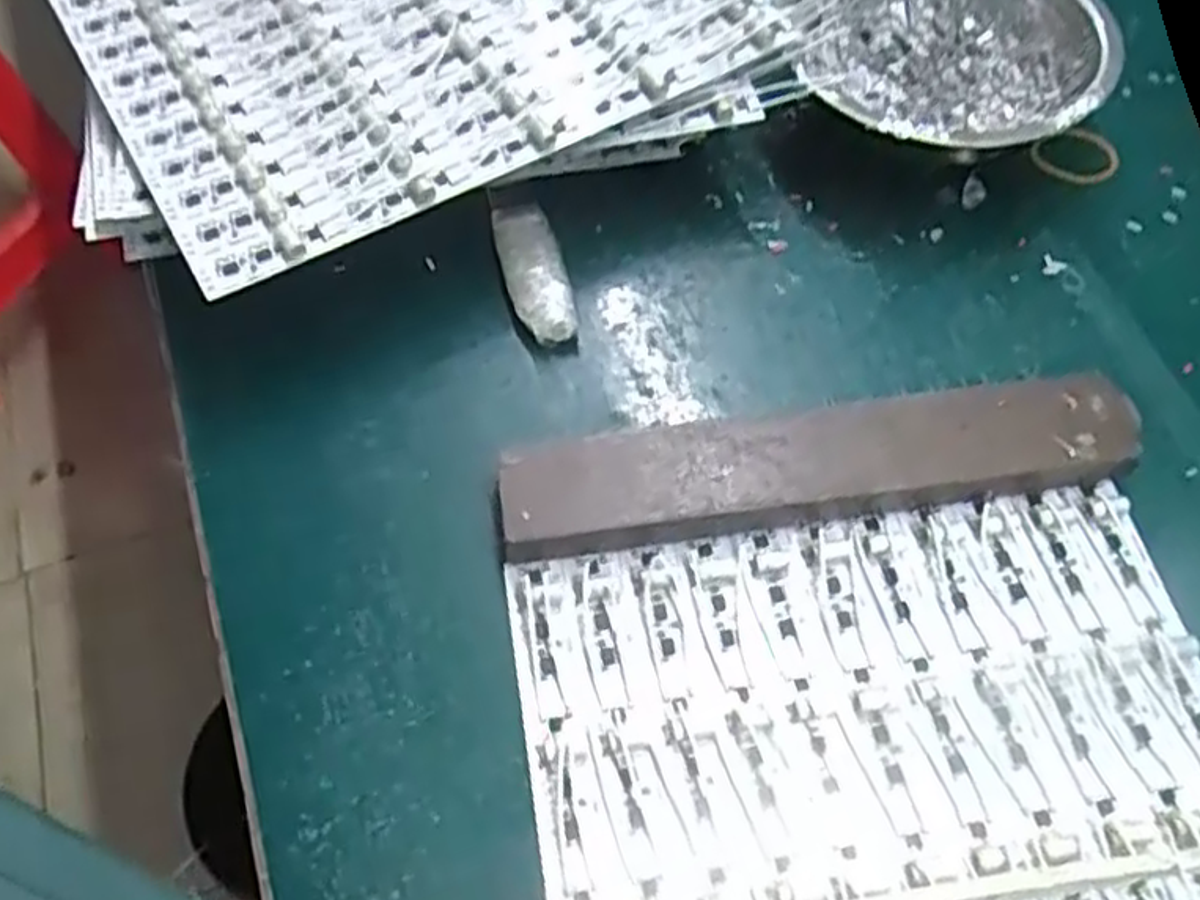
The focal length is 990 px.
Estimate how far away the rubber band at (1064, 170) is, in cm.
39.1
